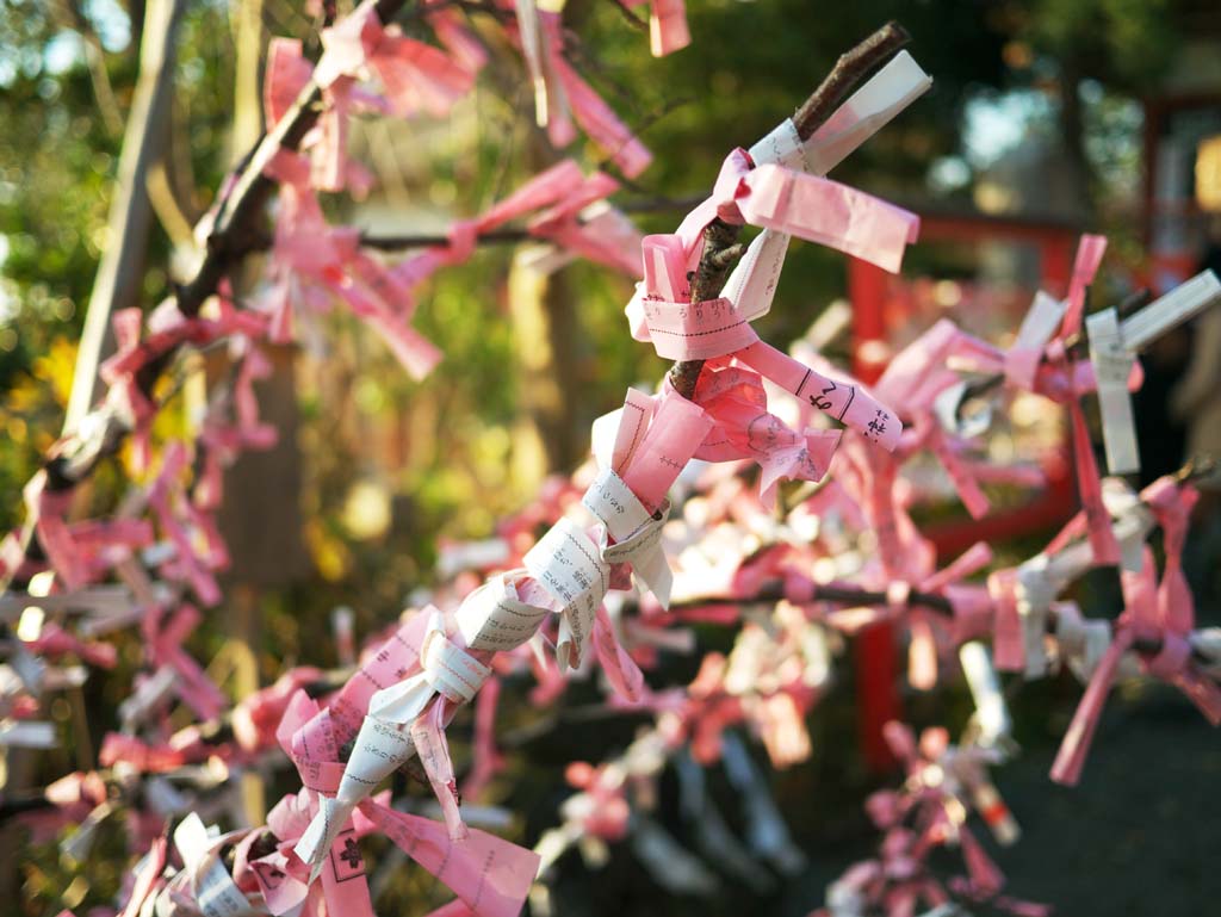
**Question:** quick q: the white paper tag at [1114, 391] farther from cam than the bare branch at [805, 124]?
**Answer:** Yes

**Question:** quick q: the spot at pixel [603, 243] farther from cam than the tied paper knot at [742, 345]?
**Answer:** Yes

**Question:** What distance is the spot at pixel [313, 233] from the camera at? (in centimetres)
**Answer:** That's 76.4 cm.

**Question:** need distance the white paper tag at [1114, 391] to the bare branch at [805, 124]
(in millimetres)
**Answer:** They're about 229 mm apart.

